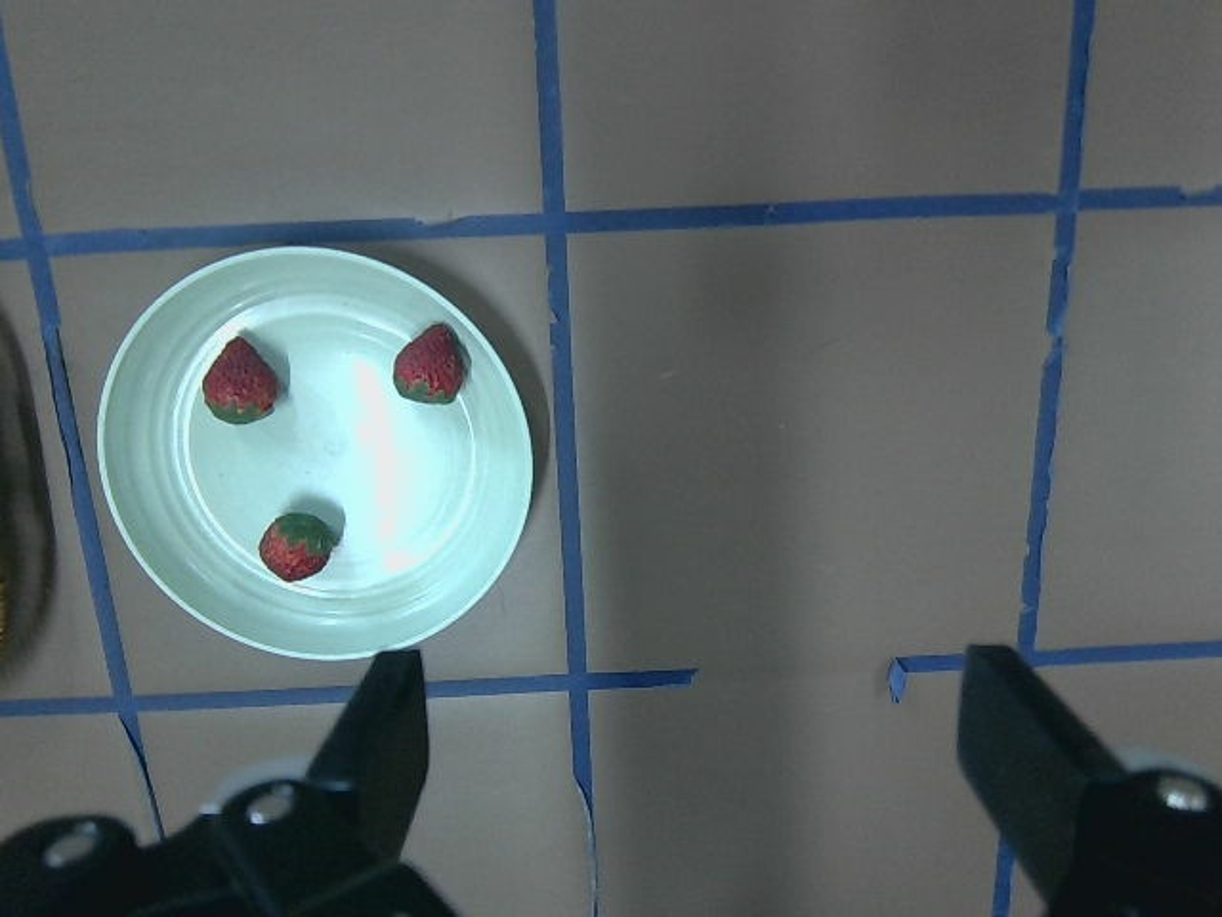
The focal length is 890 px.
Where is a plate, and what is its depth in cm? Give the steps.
Position in the image: (422, 486)
Opposite edges: (100, 453), (529, 453)
Apparent span = 529 - 100 = 429 px
Physical span: about 19.6 cm
Distance from the camera = focal length * physical span / apparent span = 890 * 19.6 / 429 = 40.7 cm
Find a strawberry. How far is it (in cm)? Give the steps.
Position in the image: (430, 367)
Opposite edges: (429, 327), (429, 402)
Apparent span = 402 - 327 = 75 px
Physical span: about 3.4 cm
Distance from the camera = focal length * physical span / apparent span = 890 * 3.4 / 75 = 40.3 cm
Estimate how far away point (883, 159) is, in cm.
40.7
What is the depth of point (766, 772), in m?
0.489
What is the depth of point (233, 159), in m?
0.400
